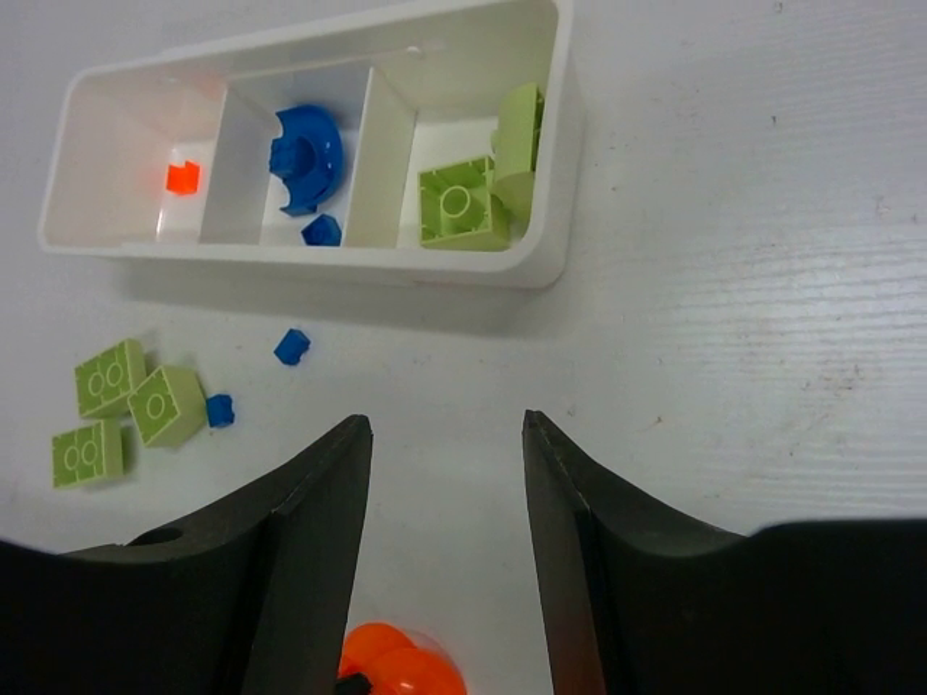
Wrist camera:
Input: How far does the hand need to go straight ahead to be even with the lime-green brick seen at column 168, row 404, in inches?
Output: about 3.4 in
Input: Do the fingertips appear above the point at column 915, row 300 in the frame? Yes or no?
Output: no
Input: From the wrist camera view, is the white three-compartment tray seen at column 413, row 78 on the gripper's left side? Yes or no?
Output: yes
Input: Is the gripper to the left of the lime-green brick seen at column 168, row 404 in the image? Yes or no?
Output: no
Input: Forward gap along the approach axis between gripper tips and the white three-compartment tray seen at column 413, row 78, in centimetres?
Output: about 16.1 cm
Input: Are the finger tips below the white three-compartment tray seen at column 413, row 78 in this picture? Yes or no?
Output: yes
